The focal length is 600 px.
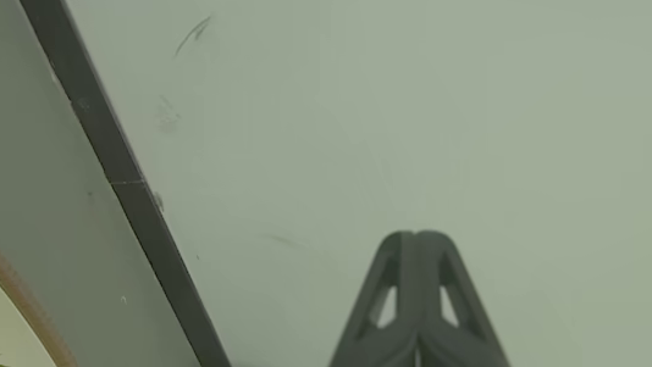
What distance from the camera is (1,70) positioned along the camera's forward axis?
0.616 meters

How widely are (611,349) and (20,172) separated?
0.681m

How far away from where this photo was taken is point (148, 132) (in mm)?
704

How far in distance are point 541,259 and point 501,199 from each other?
0.093 m

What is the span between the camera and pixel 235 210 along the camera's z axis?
0.738 metres

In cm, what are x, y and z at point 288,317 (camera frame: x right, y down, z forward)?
(-4.7, 17.9, 82.4)

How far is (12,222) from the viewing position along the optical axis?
620mm

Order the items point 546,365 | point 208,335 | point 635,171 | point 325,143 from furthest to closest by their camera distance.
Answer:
1. point 208,335
2. point 546,365
3. point 325,143
4. point 635,171

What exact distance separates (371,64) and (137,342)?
18.05 inches

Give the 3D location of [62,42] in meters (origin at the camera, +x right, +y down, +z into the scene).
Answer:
(-0.266, -0.145, 0.657)

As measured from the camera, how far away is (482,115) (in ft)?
1.896

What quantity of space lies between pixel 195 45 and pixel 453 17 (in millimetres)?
259

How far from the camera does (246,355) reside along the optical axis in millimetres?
895

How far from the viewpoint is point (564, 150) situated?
57.4cm

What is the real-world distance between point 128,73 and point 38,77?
3.46 inches

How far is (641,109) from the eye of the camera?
52.8 centimetres

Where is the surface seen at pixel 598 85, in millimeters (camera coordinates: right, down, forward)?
(253, -91, 528)

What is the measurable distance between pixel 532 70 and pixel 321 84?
208 millimetres

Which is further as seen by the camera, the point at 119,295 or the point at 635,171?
the point at 119,295

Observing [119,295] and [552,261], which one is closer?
[552,261]

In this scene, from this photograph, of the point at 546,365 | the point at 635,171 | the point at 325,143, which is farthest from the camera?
the point at 546,365

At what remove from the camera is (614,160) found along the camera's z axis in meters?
0.565
